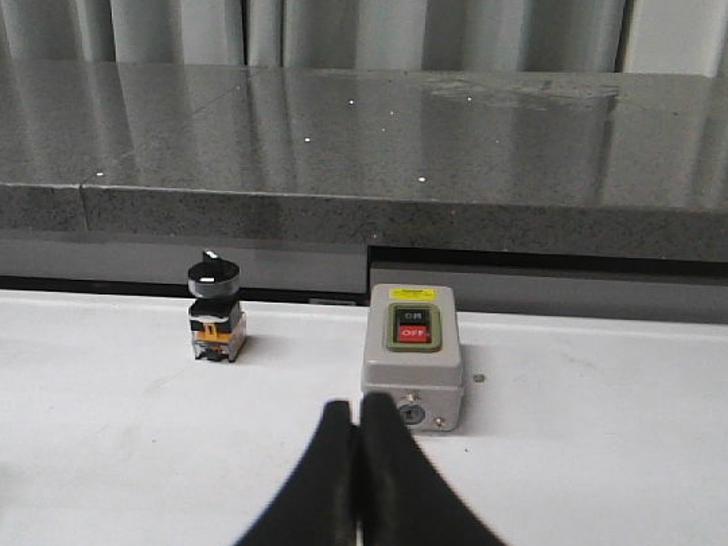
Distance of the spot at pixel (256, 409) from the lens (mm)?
around 418 mm
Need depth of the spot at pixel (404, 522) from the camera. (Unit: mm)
around 75 mm
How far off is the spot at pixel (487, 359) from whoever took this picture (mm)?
around 472 mm
